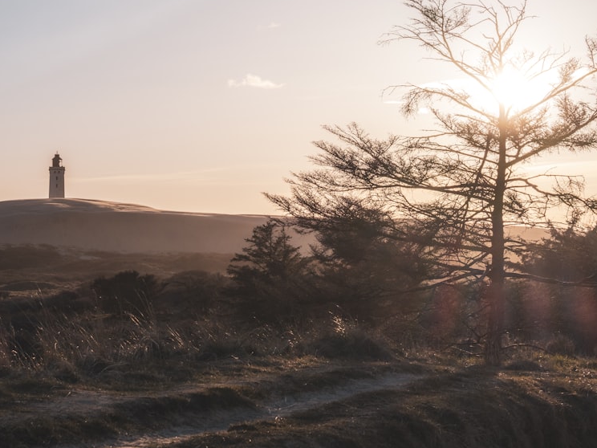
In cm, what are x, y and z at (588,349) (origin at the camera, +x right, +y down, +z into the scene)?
(935, 405, 2521)

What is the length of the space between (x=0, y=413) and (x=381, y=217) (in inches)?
399

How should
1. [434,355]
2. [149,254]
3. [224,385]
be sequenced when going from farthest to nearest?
[149,254], [434,355], [224,385]

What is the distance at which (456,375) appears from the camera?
35.1 ft

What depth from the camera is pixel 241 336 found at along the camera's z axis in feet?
37.9

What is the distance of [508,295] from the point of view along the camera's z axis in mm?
27207

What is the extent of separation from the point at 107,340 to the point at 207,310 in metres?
17.8

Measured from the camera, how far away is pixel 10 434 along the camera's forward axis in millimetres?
5743

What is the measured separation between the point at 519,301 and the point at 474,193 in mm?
11355

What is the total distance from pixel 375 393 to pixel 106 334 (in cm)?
451

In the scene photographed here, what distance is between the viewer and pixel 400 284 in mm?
15499

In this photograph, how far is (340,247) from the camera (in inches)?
741

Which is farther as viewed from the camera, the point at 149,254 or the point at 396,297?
the point at 149,254

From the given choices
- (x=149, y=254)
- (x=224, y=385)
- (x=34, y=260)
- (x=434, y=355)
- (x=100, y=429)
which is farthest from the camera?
(x=149, y=254)

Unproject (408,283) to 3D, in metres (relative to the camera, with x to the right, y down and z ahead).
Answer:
(2.20, 1.19, 15.47)

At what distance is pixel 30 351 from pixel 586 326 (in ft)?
66.6

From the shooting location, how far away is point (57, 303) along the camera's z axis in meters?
29.4

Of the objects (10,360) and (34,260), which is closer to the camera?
(10,360)

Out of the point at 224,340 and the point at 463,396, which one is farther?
the point at 224,340

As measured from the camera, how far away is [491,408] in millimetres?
8662

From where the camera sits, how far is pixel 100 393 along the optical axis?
24.8 feet

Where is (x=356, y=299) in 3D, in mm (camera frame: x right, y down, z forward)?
(1217, 1573, 16196)

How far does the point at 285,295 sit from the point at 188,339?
6.70 meters
